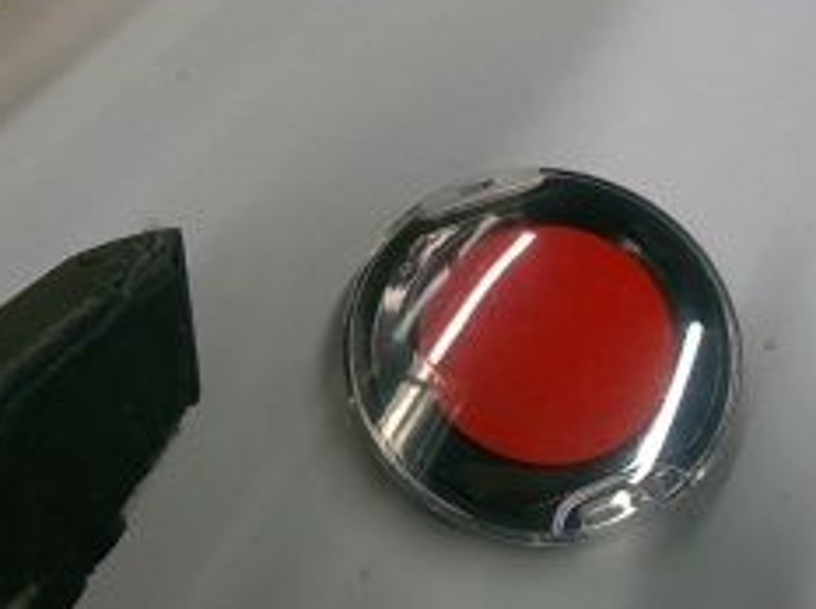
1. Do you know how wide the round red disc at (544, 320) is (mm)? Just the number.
39
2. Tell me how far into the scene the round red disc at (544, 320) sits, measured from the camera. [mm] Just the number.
120
